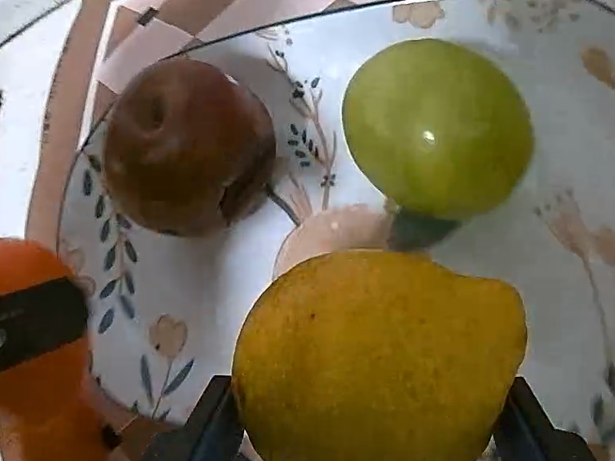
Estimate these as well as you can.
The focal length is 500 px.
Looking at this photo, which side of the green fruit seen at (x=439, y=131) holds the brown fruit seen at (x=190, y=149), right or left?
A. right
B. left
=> B
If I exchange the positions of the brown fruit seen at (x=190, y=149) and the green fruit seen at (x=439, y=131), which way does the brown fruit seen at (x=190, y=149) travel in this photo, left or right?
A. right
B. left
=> A
